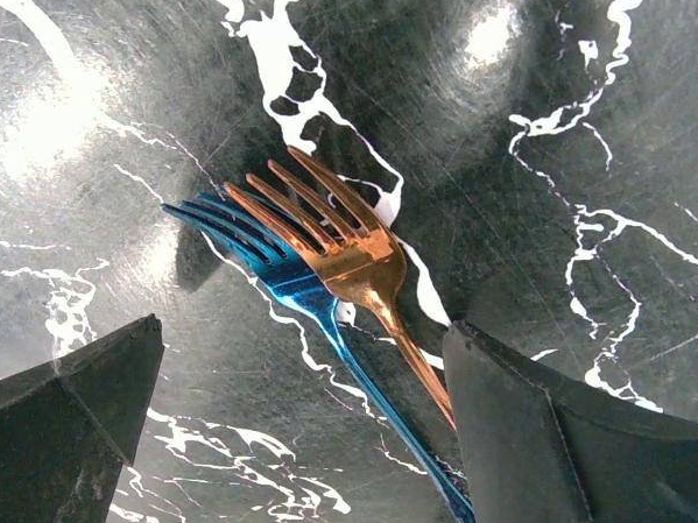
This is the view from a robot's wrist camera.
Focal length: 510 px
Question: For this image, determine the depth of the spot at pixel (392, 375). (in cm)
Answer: 17.0 cm

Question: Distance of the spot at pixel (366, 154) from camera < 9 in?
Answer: yes

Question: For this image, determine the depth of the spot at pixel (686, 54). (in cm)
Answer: 9.9 cm

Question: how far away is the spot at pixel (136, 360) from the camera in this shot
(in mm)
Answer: 127 mm

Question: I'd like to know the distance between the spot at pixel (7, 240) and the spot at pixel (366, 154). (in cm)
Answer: 11.2 cm

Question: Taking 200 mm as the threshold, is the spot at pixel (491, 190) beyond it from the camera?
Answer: no

